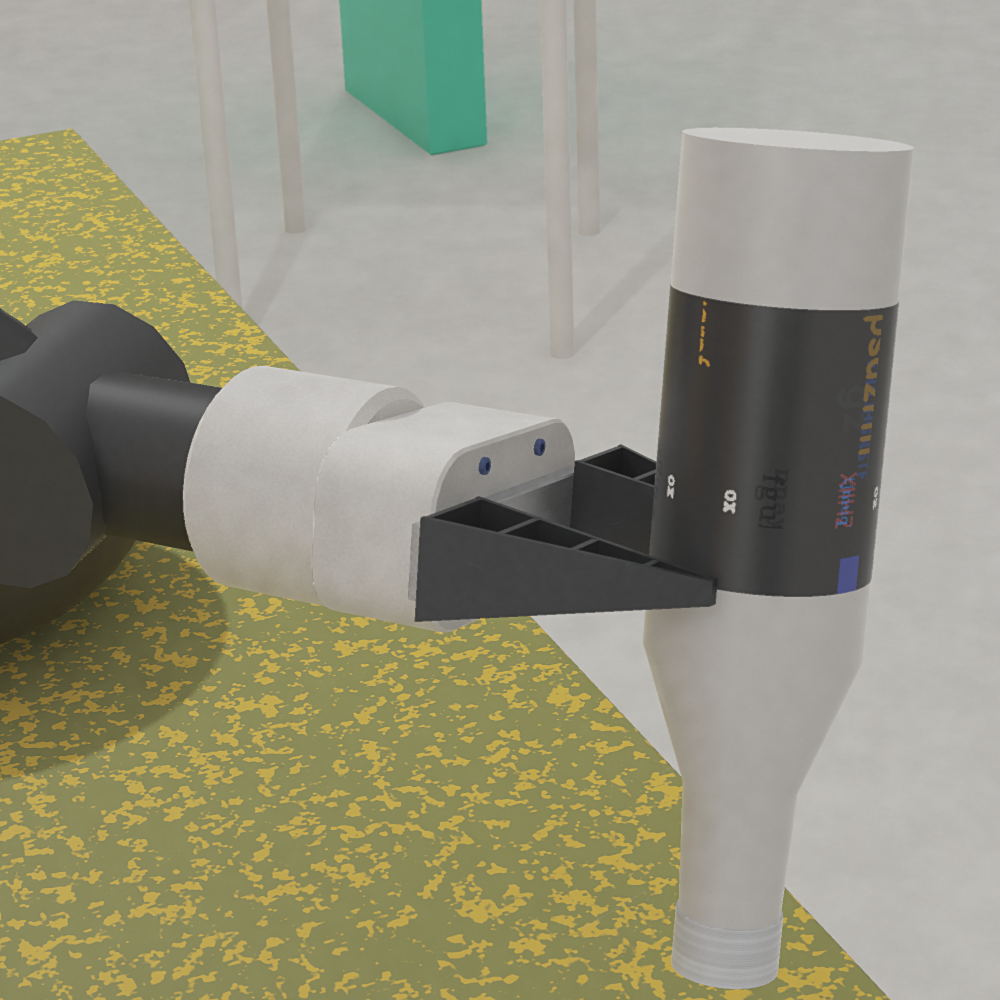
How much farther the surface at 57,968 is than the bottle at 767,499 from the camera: 0.168 m.
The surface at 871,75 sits 3.654 m from the camera.
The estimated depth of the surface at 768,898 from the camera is 0.674 m.
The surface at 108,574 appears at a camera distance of 0.972 m.
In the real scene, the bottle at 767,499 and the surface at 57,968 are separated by 0.310 m, point to point.
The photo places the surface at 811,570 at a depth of 0.635 m.
